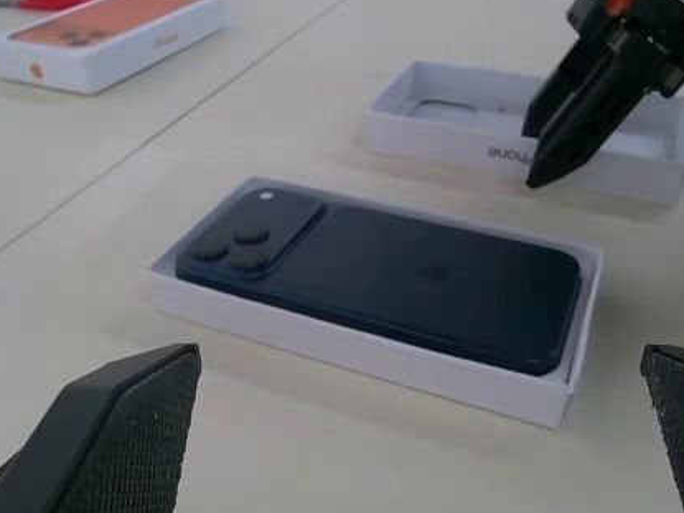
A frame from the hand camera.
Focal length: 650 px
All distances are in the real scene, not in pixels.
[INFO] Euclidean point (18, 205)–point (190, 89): 0.171 m
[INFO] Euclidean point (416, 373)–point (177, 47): 0.409 m
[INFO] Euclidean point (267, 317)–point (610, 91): 0.194 m
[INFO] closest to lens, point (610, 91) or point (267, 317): Point (267, 317)
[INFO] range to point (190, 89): 0.484 m
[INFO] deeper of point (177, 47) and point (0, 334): Point (177, 47)
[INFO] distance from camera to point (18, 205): 0.354 m
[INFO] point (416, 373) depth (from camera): 0.237 m
